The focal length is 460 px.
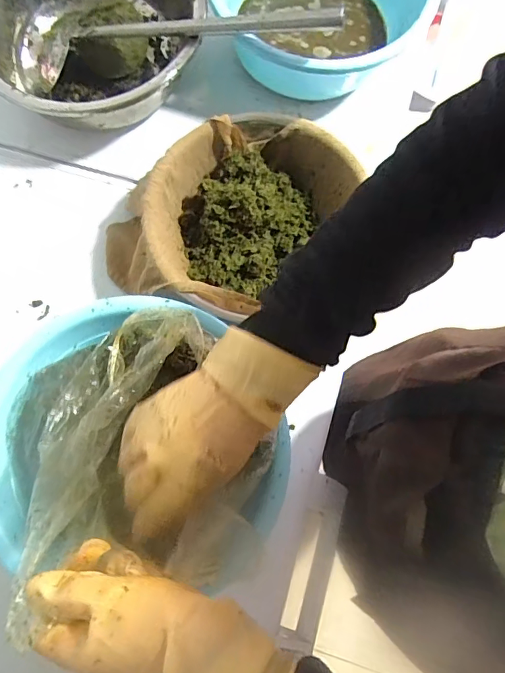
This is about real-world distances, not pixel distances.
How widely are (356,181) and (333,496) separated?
425 millimetres

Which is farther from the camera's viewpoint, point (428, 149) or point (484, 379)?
point (484, 379)

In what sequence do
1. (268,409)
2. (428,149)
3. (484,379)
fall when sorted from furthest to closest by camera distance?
(484,379), (268,409), (428,149)

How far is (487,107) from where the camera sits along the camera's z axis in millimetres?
312

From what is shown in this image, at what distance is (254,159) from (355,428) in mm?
388

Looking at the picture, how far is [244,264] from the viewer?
0.637 metres

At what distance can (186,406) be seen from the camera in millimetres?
363

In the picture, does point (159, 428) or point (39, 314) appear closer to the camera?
point (159, 428)

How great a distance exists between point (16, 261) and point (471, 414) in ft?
2.088

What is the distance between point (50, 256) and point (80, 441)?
0.368 m

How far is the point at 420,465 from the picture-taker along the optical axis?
16.80 inches

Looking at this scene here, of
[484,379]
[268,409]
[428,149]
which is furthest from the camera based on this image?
[484,379]

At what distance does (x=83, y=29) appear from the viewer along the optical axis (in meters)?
0.675

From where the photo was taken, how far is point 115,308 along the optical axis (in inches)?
20.82

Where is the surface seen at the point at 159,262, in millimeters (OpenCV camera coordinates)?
(-116, -90, 554)

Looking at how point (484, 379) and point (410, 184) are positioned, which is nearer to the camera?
point (410, 184)

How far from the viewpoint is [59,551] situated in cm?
36.7

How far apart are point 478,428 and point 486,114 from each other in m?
0.244

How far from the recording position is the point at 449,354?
1.646ft

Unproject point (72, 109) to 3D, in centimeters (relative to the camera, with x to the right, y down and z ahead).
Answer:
(-24.7, -30.8, 61.2)

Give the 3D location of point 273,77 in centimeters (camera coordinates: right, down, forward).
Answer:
(3.1, -40.5, 73.1)

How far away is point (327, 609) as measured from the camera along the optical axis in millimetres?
1279

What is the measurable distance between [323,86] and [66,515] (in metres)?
0.721
